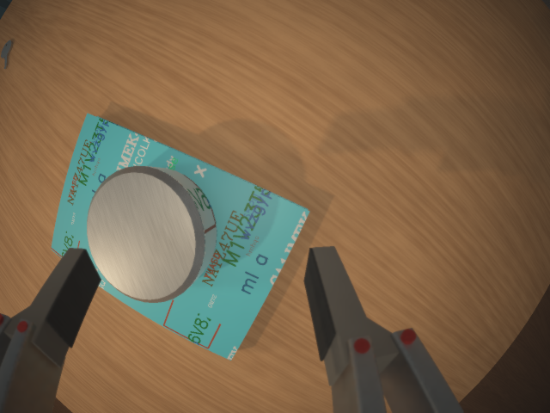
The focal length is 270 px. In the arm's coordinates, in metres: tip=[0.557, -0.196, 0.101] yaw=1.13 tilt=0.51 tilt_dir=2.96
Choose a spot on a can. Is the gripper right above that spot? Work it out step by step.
Can: at (150, 232)
Where the gripper would land: (229, 234)
Error right in the image ≈ -0.039 m
Error up in the image ≈ 0.007 m
Image right, in the arm's axes = (cos(yaw), sin(yaw)) = (cos(1.13), sin(1.13)) = (0.427, 0.904)
Image up, in the arm's axes = (-sin(yaw), cos(yaw)) = (-0.904, 0.427)
Move = error right · image right + error up · image up = -0.039 · (0.427, 0.904) + 0.007 · (-0.904, 0.427) = (-0.023, -0.032) m
New position = tip + move = (0.557, -0.196) + (-0.023, -0.032) = (0.534, -0.228) m
Length of the move = √((-0.023)² + (-0.032)²) = 0.039 m
Lined up (within 0.02 m)? 0.039 ≥ 0.02, so no
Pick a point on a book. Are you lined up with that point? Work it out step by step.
Book: at (241, 234)
Where the gripper would land: (229, 234)
Error right in the image ≈ 0.008 m
Error up in the image ≈ 0.000 m
Image right, in the arm's axes = (cos(yaw), sin(yaw)) = (cos(1.13), sin(1.13)) = (0.427, 0.904)
Image up, in the arm's axes = (-sin(yaw), cos(yaw)) = (-0.904, 0.427)
Move = error right · image right + error up · image up = 0.008 · (0.427, 0.904) + 0.000 · (-0.904, 0.427) = (0.003, 0.007) m
New position = tip + move = (0.557, -0.196) + (0.003, 0.007) = (0.560, -0.189) m
Length of the move = √(0.003² + 0.007²) = 0.008 m
Lined up (within 0.02 m)? 0.008 < 0.02, so yes
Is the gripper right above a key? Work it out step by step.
Key: at (7, 52)
Where the gripper would land: (229, 234)
Error right in the image ≈ -0.309 m
Error up in the image ≈ 0.228 m
Image right, in the arm's axes = (cos(yaw), sin(yaw)) = (cos(1.13), sin(1.13)) = (0.427, 0.904)
Image up, in the arm's axes = (-sin(yaw), cos(yaw)) = (-0.904, 0.427)
Move = error right · image right + error up · image up = -0.309 · (0.427, 0.904) + 0.228 · (-0.904, 0.427) = (-0.338, -0.182) m
New position = tip + move = (0.557, -0.196) + (-0.338, -0.182) = (0.219, -0.378) m
Length of the move = √((-0.338)² + (-0.182)²) = 0.384 m
Lined up (within 0.02 m)? 0.384 ≥ 0.02, so no
